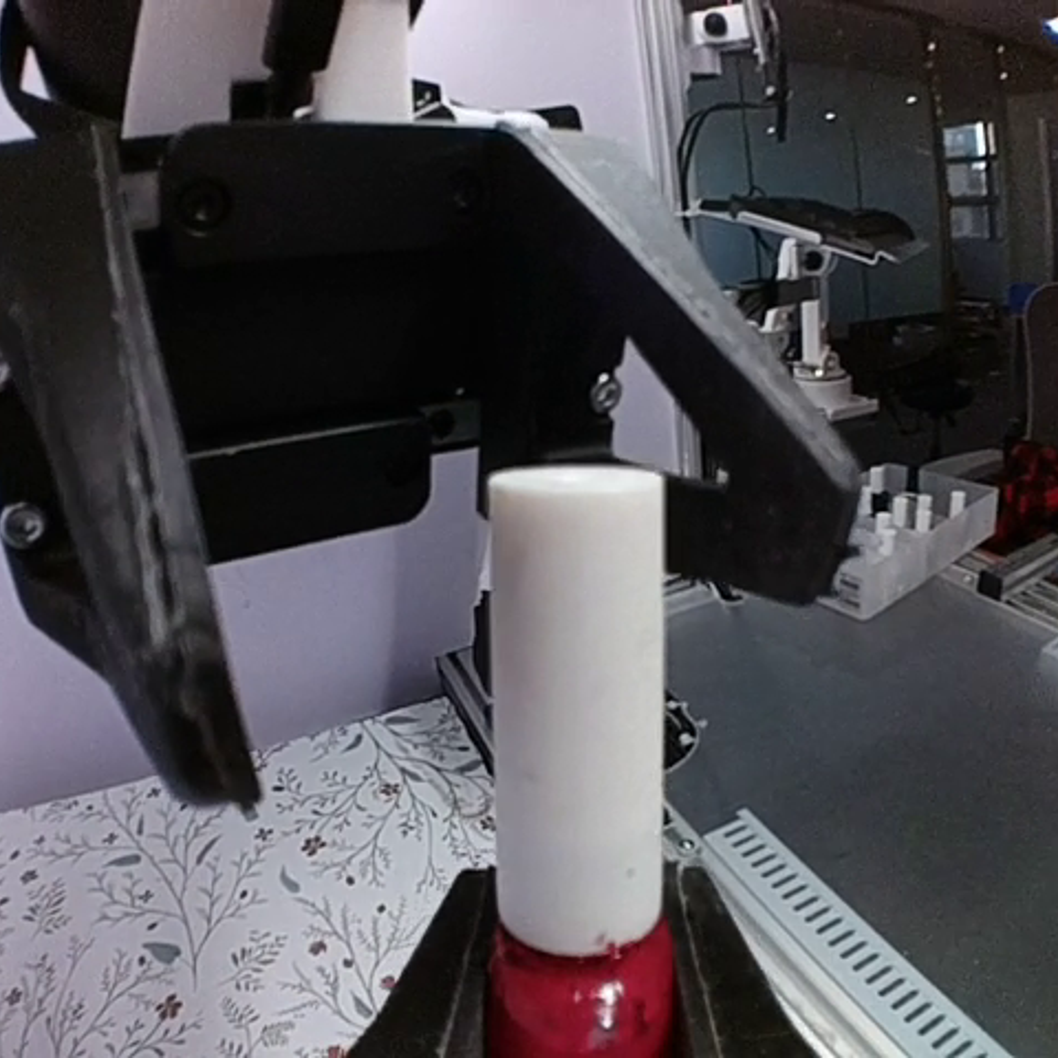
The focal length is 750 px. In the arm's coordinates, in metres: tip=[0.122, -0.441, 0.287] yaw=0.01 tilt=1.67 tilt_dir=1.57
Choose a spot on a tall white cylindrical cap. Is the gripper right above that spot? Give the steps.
Tall white cylindrical cap: pixel (576, 695)
Where the gripper would land: below the image
Error right in the image ~ 0.006 m
Error up in the image ~ -0.020 m, after correcting for the viewing angle (in raw pixels, the point is above the landing spot)
Image right, in the arm's axes = (cos(yaw), sin(yaw)) = (cos(0.01), sin(0.01)) = (1.000, 0.010)
Image up, in the arm's axes = (-sin(yaw), cos(yaw)) = (-0.010, 1.000)
Move = error right * image right + error up * image up = 0.006 * (1.000, 0.010) + (-0.020) * (-0.010, 1.000) = (0.006, -0.020) m
Target = tip + move = (0.122, -0.441) + (0.006, -0.020) = (0.128, -0.461) m
Distance to move = sqrt(0.006**2 + (-0.020)**2) = 0.021 m
Lined up (within 0.02 m)? 0.021 >= 0.02, so no
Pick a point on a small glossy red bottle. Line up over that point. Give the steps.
Small glossy red bottle: pixel (580, 1003)
Where the gripper would land: below the image
Error right in the image ~ 0.003 m
Error up in the image ~ -0.030 m, after correcting for the viewing angle (in raw pixels, the point is above the landing spot)
Image right, in the arm's axes = (cos(yaw), sin(yaw)) = (cos(0.01), sin(0.01)) = (1.000, 0.010)
Image up, in the arm's axes = (-sin(yaw), cos(yaw)) = (-0.010, 1.000)
Move = error right * image right + error up * image up = 0.003 * (1.000, 0.010) + (-0.030) * (-0.010, 1.000) = (0.003, -0.030) m
Target = tip + move = (0.122, -0.441) + (0.003, -0.030) = (0.125, -0.471) m
Distance to move = sqrt(0.003**2 + (-0.030)**2) = 0.030 m
Already lined up (within 0.02 m)? 0.030 >= 0.02, so no
